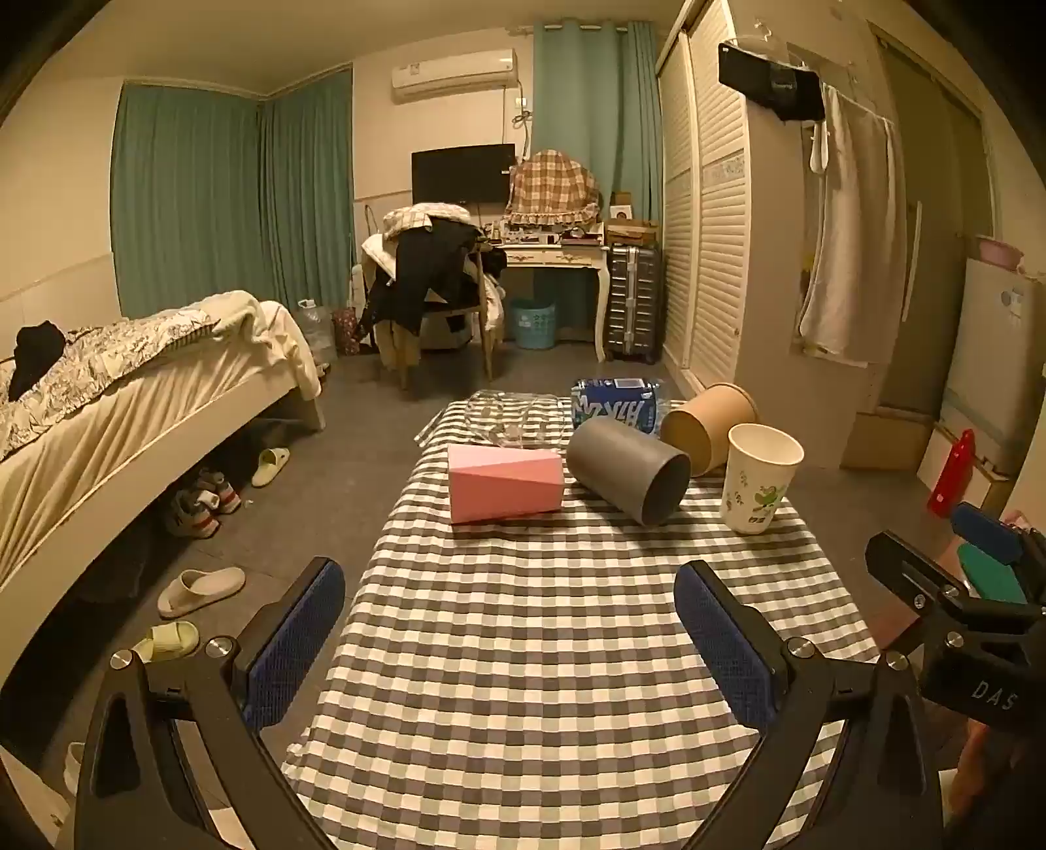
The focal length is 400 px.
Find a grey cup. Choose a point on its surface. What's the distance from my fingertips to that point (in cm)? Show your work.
Where the fingertips would meet: pixel (508, 552), depth ≈ 13.1 cm
Grey cup: pixel (644, 476), depth ≈ 30.3 cm
Ahead = object depth - fingertip depth = 30.3 - 13.1 = 17.2 cm
Right of the fingertips ≈ 10.7 cm
Down from the fingertips ≈ -1.2 cm
Straight-line distance = √(ahead² + right² + down²) = √(17.2² + 10.7² + (-1.2)²) = 20.3 cm
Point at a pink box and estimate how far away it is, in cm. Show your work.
Position in the image: (495, 482)
Edges: (449, 484), (563, 479)
Span in pixels = √((563 - 449)² + (484 - 479)²) = 114 px
Real span ≈ 9.4 cm
Depth = focal length × real span / span in pixels = 400 × 9.4 / 114 = 33.0 cm
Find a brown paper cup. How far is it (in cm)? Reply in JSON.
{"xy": [699, 426], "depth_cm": 36.5}
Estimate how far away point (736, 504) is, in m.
0.309
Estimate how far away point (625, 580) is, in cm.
28.5
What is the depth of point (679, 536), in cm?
32.0
